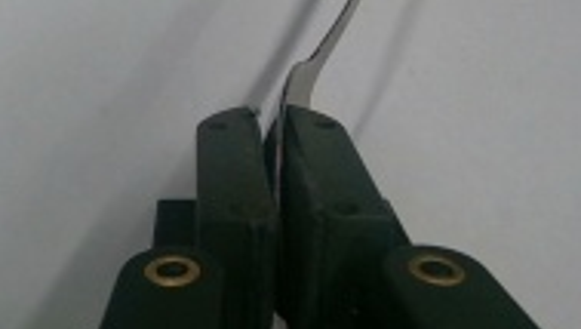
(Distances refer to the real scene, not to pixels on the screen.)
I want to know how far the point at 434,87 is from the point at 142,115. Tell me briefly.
Around 6.6 cm.
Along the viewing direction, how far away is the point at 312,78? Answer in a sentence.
It's about 15.3 cm away.
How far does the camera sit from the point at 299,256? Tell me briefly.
8.5 cm, roughly.
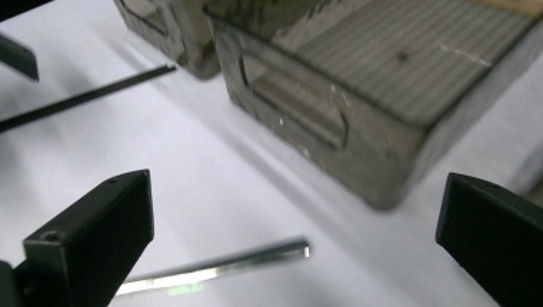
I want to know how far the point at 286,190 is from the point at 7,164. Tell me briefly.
Around 22.1 cm.
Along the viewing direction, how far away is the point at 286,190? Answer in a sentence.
It's about 19.6 cm away.
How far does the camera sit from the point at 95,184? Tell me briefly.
21.5 cm, roughly.
